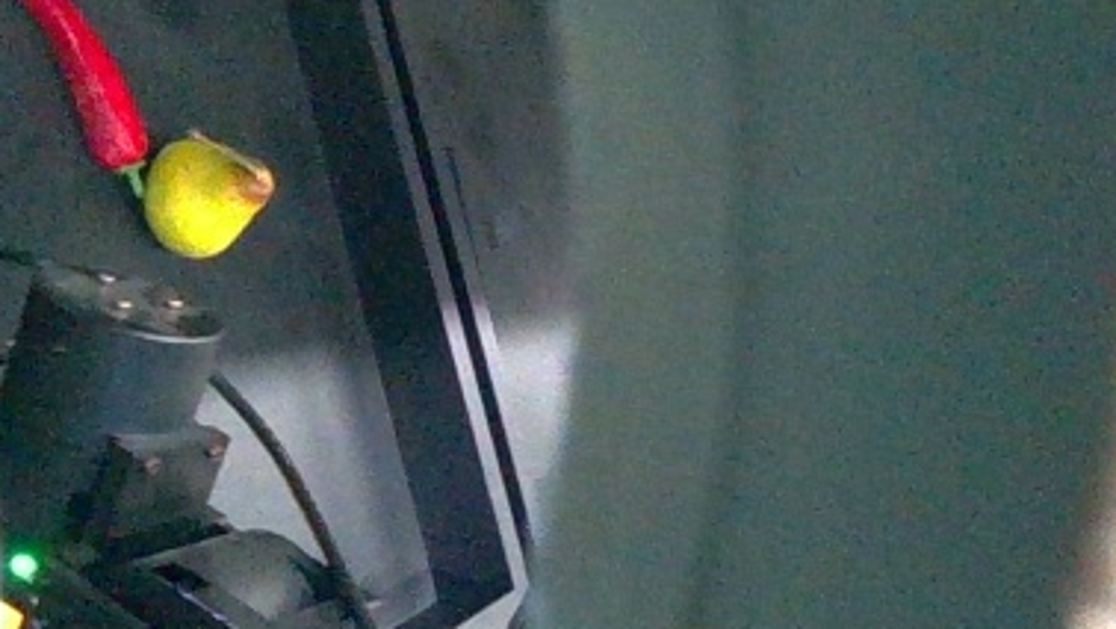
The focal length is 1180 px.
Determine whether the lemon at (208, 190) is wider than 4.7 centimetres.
Yes

